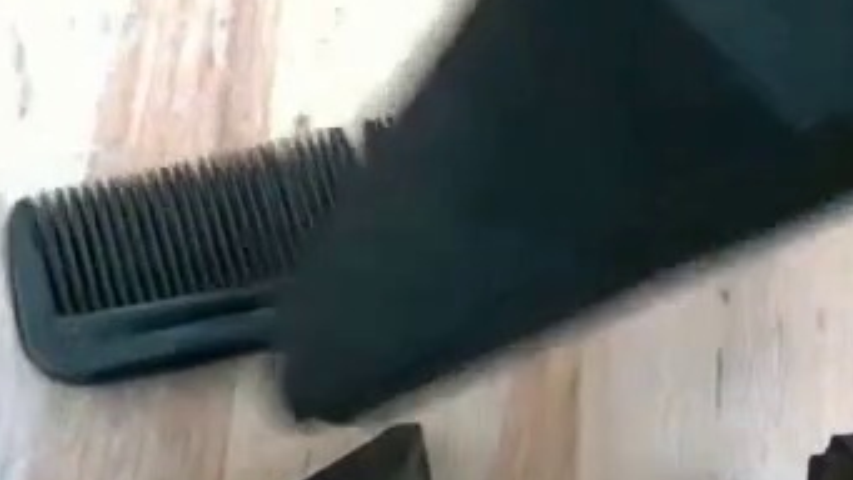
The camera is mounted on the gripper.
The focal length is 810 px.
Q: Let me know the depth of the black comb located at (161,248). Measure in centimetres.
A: Around 10.3 centimetres.
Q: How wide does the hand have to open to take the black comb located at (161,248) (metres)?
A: Around 0.035 metres.
